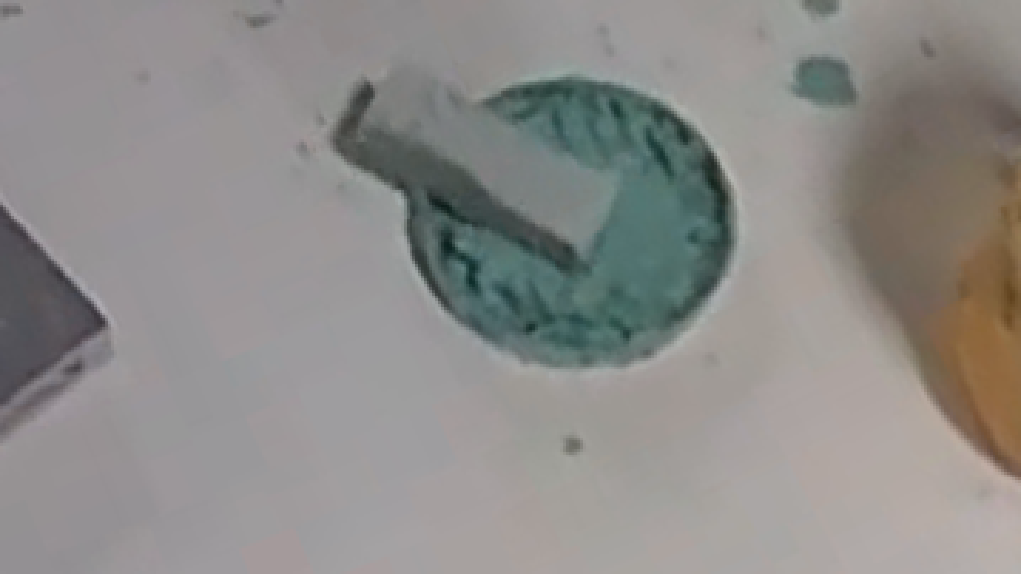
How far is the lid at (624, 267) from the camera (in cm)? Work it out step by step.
Edges: (406, 224), (735, 224)
Real size ≈ 8.9 cm
Apparent size = 735 − 406 = 329 px
Focal length ≈ 2240 px
Depth = focal length × real size / apparent size = 2240 × 8.9 / 329 = 60.6 cm
